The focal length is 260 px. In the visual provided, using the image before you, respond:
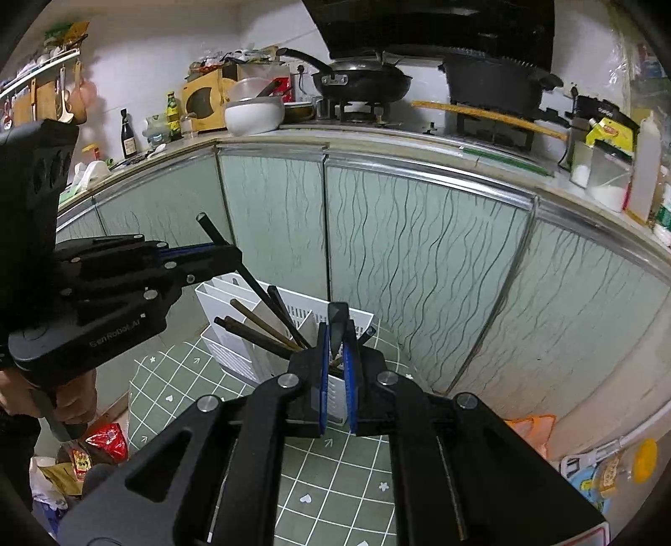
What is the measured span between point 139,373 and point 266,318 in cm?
35.3

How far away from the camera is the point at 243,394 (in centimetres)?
37.9

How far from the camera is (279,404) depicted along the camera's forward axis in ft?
0.220

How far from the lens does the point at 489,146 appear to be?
0.455 meters

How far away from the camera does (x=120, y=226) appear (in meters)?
0.551

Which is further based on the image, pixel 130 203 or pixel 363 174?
pixel 130 203

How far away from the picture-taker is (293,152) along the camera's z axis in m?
0.578

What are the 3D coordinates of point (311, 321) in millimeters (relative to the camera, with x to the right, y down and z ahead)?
(-28, 69, 330)

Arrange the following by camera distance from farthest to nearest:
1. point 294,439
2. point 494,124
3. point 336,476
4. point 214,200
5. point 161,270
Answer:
point 214,200 > point 494,124 > point 294,439 > point 336,476 > point 161,270

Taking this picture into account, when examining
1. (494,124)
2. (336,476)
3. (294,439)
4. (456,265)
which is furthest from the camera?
(494,124)

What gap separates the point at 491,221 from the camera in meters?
0.399

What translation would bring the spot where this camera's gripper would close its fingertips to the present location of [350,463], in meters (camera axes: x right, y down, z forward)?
(0.024, 0.242, 0.162)

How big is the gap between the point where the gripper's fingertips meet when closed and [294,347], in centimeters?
15.7

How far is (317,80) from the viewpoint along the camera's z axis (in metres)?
0.625

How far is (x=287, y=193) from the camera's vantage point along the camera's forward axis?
2.162ft

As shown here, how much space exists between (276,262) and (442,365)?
24.06 inches

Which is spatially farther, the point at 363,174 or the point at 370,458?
the point at 363,174

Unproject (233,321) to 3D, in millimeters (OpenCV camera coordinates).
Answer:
(-92, 48, 223)

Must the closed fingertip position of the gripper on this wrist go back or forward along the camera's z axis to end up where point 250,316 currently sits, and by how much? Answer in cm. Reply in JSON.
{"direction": "forward", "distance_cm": 10.1}

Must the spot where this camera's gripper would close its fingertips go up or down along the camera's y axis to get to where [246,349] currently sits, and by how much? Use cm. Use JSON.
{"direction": "down", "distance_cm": 6.5}

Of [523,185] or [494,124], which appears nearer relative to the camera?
[523,185]

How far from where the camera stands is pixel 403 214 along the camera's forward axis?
0.506 m

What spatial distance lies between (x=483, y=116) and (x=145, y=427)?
3.029ft

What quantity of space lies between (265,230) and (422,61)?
2.873 feet

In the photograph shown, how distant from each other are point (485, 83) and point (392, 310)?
635mm

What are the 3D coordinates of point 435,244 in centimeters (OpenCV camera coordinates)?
(20.7, -4.9, 49.5)

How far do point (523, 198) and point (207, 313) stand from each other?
54.0 centimetres
